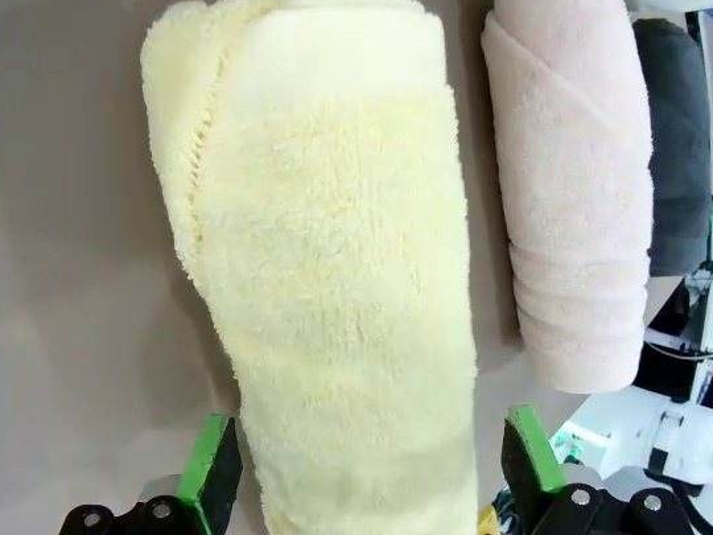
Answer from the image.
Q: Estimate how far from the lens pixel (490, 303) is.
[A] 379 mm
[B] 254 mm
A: B
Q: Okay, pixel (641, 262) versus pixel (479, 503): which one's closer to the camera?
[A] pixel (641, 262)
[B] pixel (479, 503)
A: A
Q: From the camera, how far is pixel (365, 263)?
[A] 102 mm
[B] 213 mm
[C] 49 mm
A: A
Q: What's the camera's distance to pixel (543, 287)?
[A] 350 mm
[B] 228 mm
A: B
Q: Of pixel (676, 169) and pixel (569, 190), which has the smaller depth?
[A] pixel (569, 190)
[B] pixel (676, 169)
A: A
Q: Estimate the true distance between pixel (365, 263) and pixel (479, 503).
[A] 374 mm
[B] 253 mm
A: B
